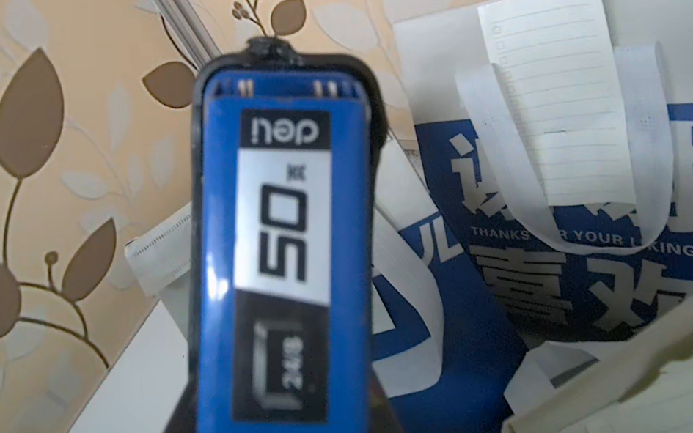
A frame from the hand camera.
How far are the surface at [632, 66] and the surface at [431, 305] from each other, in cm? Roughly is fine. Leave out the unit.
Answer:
18
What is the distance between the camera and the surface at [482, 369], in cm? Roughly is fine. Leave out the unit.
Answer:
37
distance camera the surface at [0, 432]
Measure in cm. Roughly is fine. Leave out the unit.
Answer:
62
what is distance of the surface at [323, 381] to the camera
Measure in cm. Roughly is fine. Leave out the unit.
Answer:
7
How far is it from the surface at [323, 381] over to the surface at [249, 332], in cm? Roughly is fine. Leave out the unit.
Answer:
1
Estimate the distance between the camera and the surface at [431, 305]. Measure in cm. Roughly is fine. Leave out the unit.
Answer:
34
